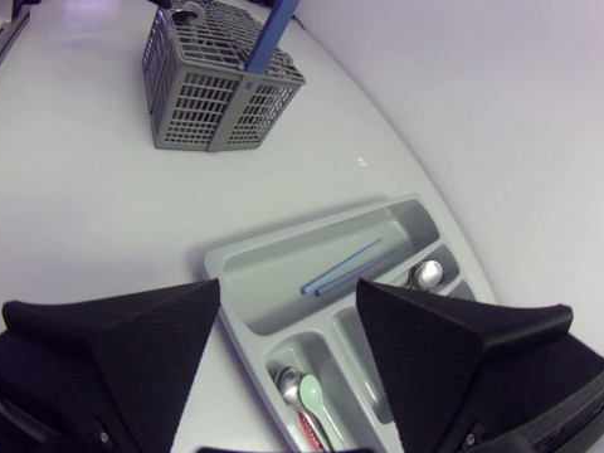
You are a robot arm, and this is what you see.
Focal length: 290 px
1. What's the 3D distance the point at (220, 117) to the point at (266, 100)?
5.3 cm
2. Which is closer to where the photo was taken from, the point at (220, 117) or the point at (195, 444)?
the point at (195, 444)
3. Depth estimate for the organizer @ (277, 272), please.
28.7 cm
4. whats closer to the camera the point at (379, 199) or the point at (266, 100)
the point at (266, 100)
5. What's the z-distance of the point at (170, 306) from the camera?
7.0 cm
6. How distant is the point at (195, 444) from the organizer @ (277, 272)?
18.4 cm
